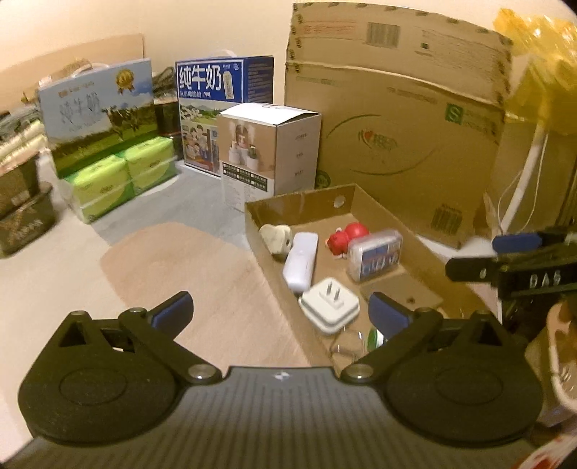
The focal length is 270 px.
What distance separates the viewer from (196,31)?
1143mm

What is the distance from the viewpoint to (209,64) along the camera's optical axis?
0.458 meters

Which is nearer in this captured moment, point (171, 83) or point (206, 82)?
point (206, 82)

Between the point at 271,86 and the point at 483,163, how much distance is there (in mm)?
425

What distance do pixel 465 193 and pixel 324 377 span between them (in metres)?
0.439

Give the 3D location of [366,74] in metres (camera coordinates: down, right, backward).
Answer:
(-0.247, 0.136, -0.367)

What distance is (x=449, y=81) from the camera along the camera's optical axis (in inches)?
11.75

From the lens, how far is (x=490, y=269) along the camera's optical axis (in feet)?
0.436

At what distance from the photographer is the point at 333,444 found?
3.8 centimetres

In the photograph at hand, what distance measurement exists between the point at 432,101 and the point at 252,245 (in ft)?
1.165

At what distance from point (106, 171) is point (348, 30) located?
51.5 centimetres

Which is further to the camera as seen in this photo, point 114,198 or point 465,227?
point 114,198

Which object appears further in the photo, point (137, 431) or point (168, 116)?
point (168, 116)

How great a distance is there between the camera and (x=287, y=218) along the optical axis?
450 mm

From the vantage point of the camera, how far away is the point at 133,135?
20.55 inches

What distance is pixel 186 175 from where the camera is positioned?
61.1 cm

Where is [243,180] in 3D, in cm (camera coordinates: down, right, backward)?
(-8.1, -6.5, -45.2)

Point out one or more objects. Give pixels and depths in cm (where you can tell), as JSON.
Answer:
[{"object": "white charger", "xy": [330, 308], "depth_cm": 29.5}, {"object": "white product box", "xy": [274, 152], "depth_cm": 38.4}, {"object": "shallow cardboard tray", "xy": [299, 202], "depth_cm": 44.1}, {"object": "yellow bag", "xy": [541, 72]}, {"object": "beige plug", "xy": [274, 236], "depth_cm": 38.1}, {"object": "big cardboard box", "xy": [397, 144], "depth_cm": 39.9}]
